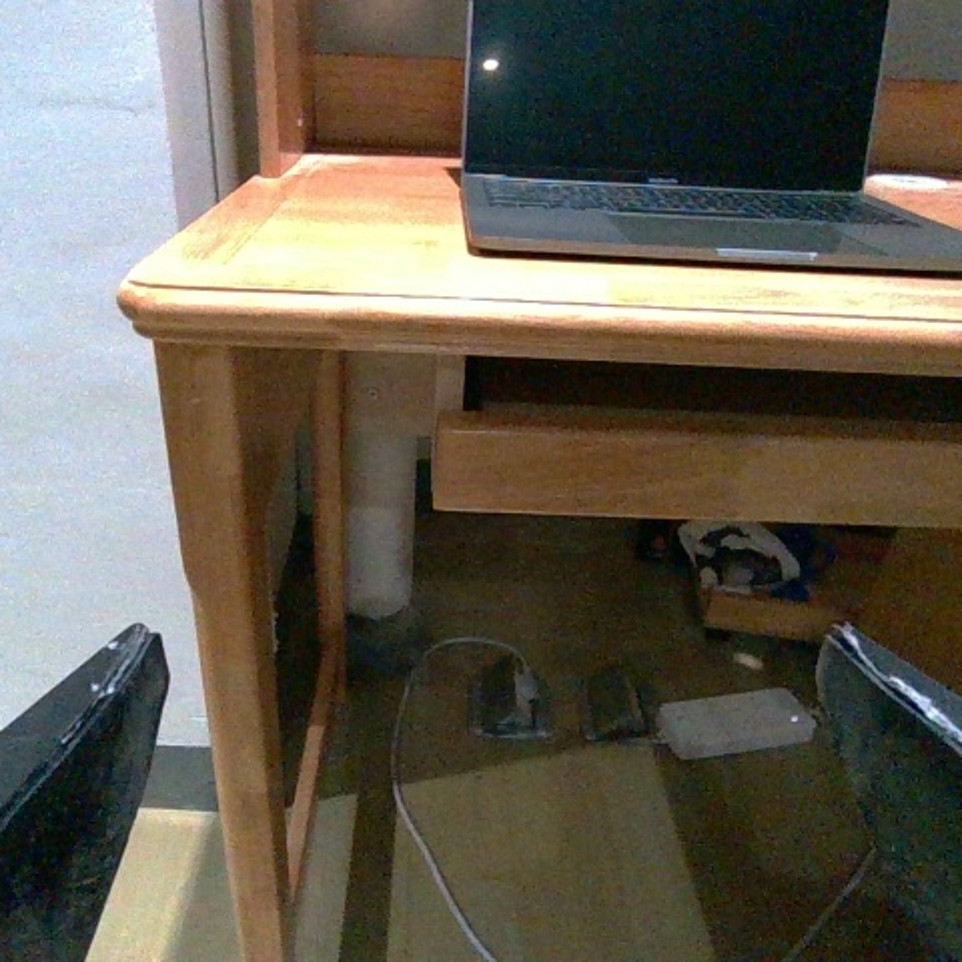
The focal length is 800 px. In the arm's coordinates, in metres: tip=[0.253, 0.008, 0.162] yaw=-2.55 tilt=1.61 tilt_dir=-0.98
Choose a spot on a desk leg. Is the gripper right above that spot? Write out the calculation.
Desk leg: at (235, 401)
Where the gripper would land: (472, 900)
Gap right in the image ≈ -0.099 m
Gap up in the image ≈ 0.293 m
Image right, in the arm's axes = (cos(yaw), sin(yaw)) = (cos(-2.55), sin(-2.55)) = (-0.830, -0.558)
Image up, in the arm's axes = (-sin(yaw), cos(yaw)) = (0.558, -0.830)
Move = gap right * image right + gap up * image up = -0.099 * (-0.830, -0.558) + 0.293 * (0.558, -0.830) = (0.246, -0.188) m
New position = tip + move = (0.253, 0.008) + (0.246, -0.188) = (0.499, -0.180) m
Length of the move = sqrt(0.246^2 + (-0.188)^2) = 0.310 m
Lined up (within 0.02 m)? 0.310 >= 0.02, so no
